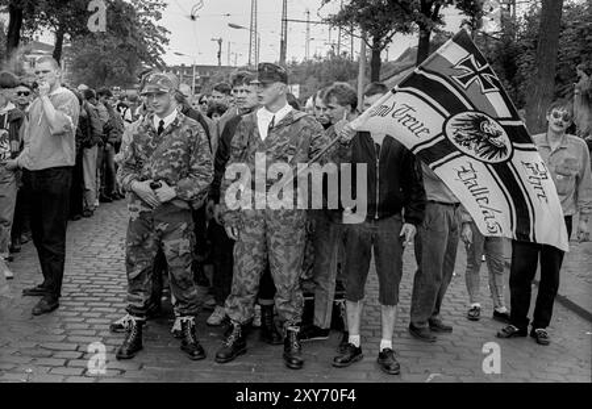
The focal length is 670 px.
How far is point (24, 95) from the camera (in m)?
8.180
